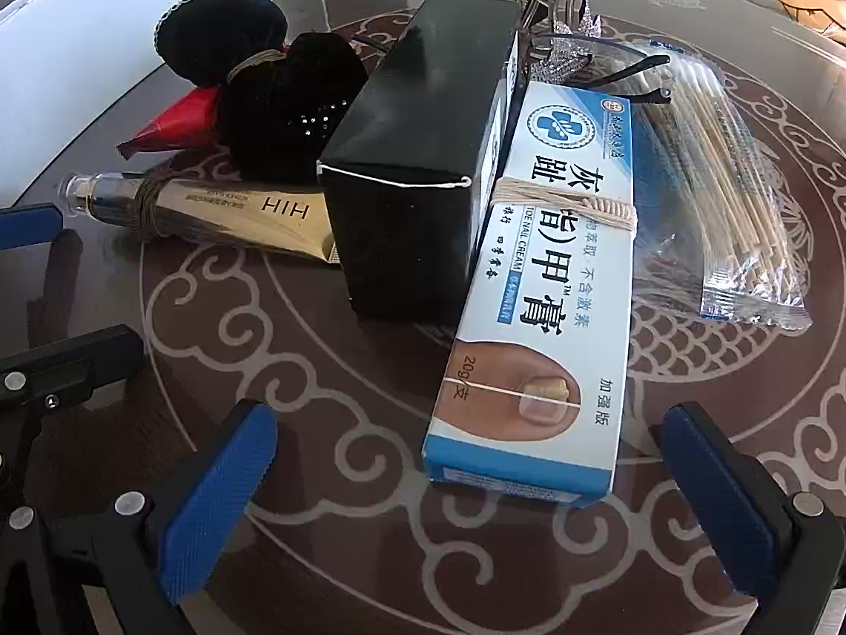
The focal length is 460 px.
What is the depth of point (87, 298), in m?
0.135
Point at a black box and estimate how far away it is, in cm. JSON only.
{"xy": [414, 157], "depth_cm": 8.9}
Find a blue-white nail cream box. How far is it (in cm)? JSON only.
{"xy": [548, 298], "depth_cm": 10.6}
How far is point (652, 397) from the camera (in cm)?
11.4
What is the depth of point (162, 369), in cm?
11.9
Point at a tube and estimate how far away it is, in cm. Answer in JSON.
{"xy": [214, 209], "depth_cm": 13.9}
